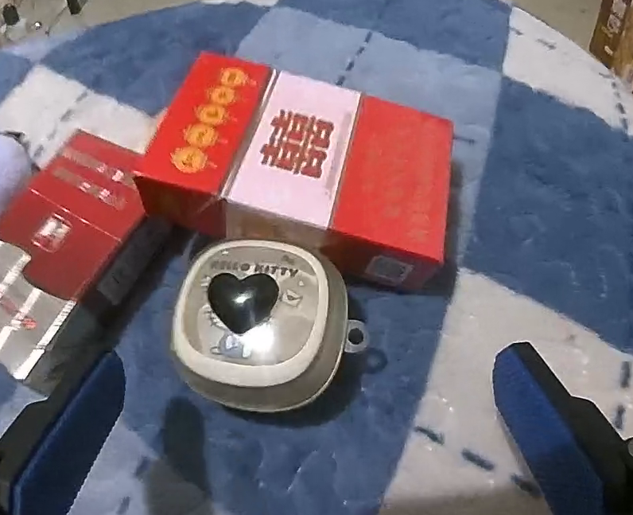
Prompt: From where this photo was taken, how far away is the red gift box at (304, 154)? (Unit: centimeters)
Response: approximately 14.3 centimeters

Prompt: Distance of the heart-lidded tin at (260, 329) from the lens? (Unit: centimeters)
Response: approximately 12.1 centimeters

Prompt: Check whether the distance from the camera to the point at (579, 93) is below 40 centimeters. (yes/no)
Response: yes

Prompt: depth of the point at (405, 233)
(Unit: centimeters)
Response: approximately 13.7 centimeters

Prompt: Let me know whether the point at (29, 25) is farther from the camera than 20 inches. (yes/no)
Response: yes

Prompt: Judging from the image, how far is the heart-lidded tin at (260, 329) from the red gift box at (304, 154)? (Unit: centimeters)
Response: approximately 5.4 centimeters

